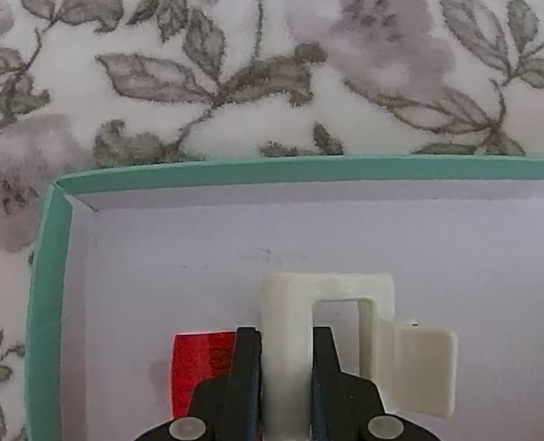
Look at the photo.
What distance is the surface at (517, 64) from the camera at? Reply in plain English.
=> It's about 6.8 inches away.
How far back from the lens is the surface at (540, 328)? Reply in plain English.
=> About 5.6 inches.
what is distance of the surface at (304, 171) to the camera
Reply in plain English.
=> The depth is 5.4 inches.
